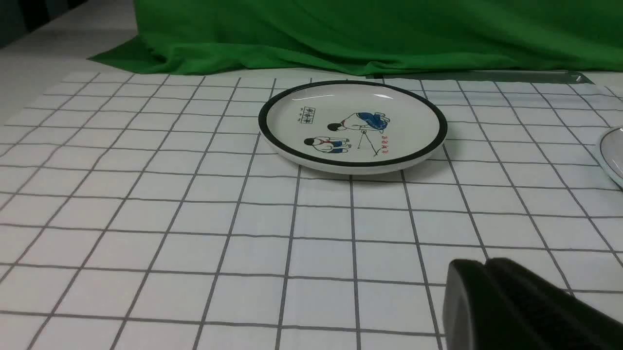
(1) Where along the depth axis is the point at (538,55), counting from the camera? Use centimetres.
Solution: 60.5 centimetres
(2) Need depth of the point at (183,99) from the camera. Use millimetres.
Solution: 526 millimetres
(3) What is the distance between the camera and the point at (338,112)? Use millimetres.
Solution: 490 millimetres
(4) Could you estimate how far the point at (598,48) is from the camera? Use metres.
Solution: 0.603 metres
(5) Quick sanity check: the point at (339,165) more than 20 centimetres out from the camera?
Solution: Yes
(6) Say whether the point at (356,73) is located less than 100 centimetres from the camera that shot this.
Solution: Yes
